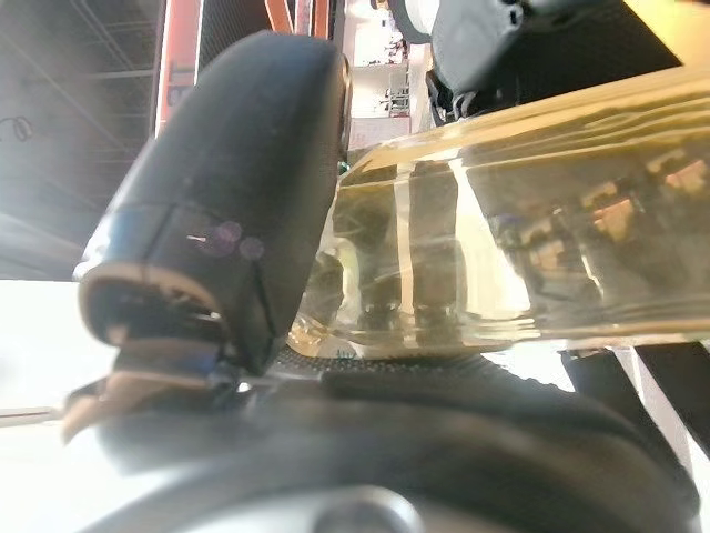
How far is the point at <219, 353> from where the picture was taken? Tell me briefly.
2.2 inches or so.

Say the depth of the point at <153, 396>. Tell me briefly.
Close to 2.1 inches.

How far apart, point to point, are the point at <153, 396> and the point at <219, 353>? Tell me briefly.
0.4 inches or so.

